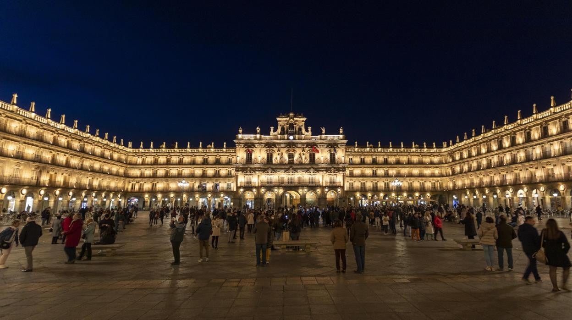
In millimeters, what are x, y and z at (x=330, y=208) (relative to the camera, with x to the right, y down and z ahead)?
(4384, 4789, 29484)

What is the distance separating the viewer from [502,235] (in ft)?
27.6

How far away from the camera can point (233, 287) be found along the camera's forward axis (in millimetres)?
6926

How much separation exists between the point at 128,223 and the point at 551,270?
28.8 meters

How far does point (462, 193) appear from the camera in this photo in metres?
55.2

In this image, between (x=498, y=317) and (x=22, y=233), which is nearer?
(x=498, y=317)

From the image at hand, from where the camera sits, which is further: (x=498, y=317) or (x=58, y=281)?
(x=58, y=281)

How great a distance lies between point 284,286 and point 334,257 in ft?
13.5

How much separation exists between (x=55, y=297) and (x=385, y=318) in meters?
6.55

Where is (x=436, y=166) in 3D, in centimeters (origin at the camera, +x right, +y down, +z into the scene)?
(3098, 137, 6203)

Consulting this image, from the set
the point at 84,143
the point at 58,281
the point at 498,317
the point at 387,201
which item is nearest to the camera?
the point at 498,317

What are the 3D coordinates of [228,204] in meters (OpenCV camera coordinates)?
(-11.75, 9.13, 61.41)

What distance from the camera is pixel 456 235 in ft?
57.6

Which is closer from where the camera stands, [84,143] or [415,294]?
[415,294]

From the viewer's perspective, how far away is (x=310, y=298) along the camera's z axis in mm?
6168

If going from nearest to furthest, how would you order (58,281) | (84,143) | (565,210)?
(58,281)
(565,210)
(84,143)

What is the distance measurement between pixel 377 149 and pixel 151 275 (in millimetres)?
60615

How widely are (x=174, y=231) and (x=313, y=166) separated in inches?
1872

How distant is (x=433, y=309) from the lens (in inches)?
217

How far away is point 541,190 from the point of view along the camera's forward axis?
37312 millimetres

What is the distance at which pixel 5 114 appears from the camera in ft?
115

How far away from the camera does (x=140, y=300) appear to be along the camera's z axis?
19.9 feet

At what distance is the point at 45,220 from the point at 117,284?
23.2 m
